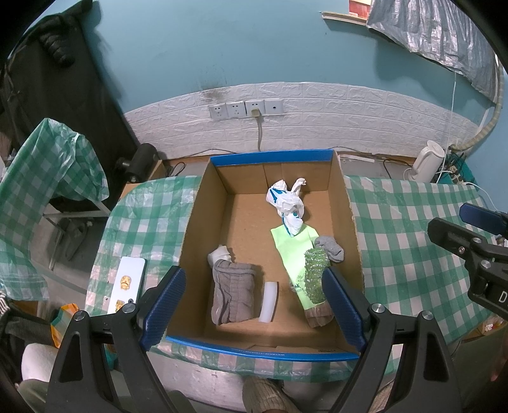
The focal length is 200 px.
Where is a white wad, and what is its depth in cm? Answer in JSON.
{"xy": [221, 254], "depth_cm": 32.3}
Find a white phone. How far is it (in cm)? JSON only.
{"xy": [127, 283], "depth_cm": 33.7}
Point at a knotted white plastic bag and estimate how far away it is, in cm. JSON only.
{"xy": [287, 203], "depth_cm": 31.4}
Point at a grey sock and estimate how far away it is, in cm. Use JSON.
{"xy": [330, 248], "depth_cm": 27.3}
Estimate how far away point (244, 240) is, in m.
0.364
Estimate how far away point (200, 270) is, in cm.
29.2
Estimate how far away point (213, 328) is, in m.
0.280
